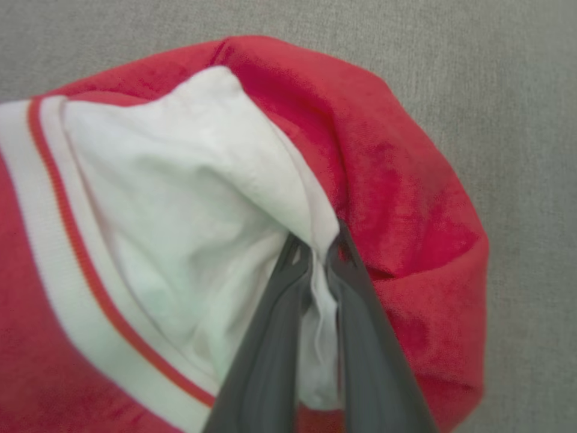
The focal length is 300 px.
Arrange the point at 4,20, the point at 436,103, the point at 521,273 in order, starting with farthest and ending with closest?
the point at 4,20
the point at 436,103
the point at 521,273

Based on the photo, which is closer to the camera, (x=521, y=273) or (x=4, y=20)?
(x=521, y=273)

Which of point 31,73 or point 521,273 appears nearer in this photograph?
point 521,273

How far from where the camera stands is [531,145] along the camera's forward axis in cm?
15.2

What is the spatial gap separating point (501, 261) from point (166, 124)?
0.158 m

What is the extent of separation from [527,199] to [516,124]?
4.5 cm

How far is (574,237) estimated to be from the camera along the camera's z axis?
141 millimetres

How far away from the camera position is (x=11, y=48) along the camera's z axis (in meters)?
0.166

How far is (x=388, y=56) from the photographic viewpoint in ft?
0.525

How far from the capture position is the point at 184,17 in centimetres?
16.6

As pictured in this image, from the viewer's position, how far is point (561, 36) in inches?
6.70

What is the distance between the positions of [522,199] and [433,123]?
0.061 meters

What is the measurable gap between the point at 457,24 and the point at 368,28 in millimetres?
59

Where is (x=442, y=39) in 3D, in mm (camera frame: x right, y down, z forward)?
(93, -107, 166)

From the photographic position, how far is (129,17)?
167 millimetres

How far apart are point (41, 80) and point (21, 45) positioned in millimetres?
36

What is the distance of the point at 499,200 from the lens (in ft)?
0.465

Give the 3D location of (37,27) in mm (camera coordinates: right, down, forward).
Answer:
(-149, -112, 170)

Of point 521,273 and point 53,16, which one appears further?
point 53,16

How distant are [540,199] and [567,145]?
44 millimetres

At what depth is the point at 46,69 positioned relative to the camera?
0.520 ft

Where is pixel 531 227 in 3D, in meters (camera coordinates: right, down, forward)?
(0.124, 0.006, 0.140)

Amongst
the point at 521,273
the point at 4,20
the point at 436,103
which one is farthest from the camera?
the point at 4,20
